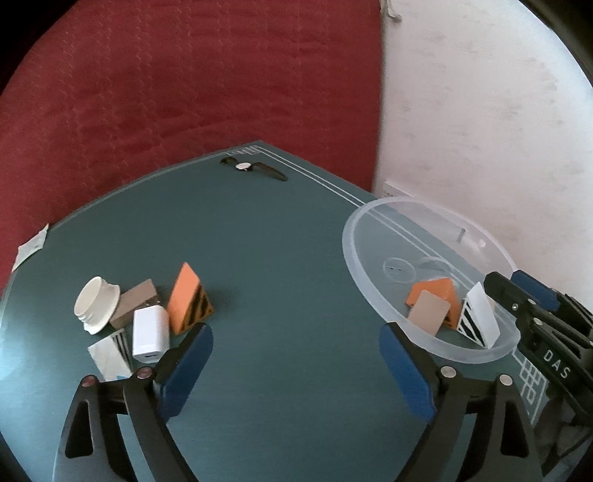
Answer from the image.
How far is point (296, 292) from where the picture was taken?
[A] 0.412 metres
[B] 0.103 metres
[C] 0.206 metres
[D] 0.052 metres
C
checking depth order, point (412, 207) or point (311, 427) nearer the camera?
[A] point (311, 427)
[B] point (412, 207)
A
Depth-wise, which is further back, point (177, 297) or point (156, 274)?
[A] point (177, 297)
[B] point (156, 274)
B
